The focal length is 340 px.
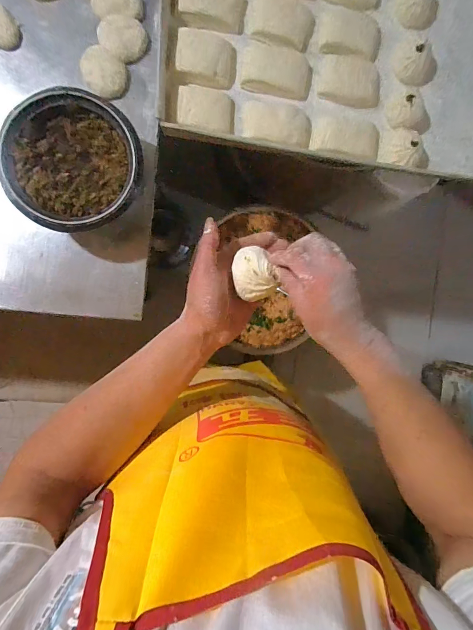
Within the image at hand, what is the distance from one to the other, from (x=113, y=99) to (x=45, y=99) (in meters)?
0.118

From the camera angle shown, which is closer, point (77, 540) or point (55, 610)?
point (55, 610)

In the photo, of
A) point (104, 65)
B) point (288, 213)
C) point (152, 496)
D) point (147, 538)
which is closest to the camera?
point (147, 538)

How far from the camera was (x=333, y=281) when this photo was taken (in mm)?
334

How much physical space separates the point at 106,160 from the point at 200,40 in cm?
24.3

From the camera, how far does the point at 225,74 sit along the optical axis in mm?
528

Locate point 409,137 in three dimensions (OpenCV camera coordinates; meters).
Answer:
(0.281, -0.289, 0.545)

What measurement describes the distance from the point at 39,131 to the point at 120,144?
10.7cm

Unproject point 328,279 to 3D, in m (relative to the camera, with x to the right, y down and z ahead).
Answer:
(0.091, -0.035, 0.334)

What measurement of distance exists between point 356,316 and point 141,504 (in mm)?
256

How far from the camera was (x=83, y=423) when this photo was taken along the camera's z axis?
350mm

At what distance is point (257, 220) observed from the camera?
2.795ft

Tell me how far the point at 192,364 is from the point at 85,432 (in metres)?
0.128

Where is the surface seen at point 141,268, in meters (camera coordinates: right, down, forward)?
(-0.161, -0.079, 0.574)

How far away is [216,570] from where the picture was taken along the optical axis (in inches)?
8.37

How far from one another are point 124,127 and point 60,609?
0.521 meters

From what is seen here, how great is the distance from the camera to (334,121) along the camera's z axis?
0.549m

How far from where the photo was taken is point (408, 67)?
0.565 m

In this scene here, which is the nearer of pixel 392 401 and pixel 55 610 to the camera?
pixel 55 610

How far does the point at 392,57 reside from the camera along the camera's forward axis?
0.569 m

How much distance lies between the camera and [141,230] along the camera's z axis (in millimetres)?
586

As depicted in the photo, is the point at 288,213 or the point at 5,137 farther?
the point at 288,213

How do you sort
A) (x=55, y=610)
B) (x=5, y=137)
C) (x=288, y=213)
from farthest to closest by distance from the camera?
(x=288, y=213) → (x=5, y=137) → (x=55, y=610)
